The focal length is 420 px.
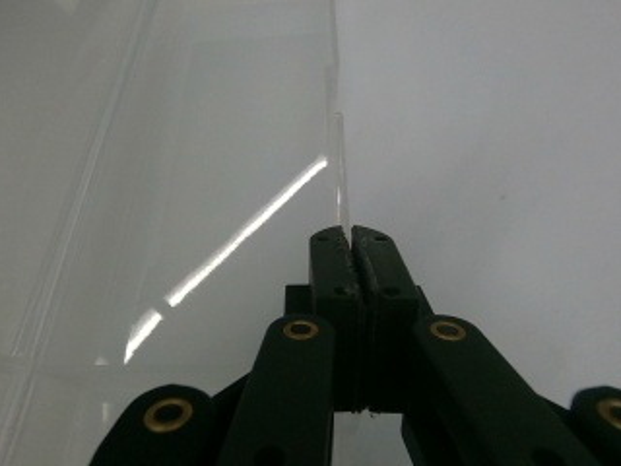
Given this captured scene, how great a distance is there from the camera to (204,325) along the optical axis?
0.149 m

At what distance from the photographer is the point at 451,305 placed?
0.451 feet

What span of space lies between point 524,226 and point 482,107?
0.180 ft

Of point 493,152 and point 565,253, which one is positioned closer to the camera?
point 565,253

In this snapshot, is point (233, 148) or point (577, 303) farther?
point (233, 148)

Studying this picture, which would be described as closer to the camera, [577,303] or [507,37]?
[577,303]

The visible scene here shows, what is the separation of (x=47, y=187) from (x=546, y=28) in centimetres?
24.2

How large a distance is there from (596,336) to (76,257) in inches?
7.72

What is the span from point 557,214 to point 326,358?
0.117 metres

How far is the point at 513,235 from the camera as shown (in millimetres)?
144

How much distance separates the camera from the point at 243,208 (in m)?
0.173

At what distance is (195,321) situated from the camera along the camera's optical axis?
0.497ft

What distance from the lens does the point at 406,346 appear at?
3.00 inches

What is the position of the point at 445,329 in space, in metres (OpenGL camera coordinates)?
(0.023, -0.017, -0.073)

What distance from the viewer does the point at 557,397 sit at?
0.120m

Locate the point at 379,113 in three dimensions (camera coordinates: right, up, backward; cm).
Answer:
(2.9, 5.1, -17.9)

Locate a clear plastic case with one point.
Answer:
(193,146)

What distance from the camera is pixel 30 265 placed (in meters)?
0.187
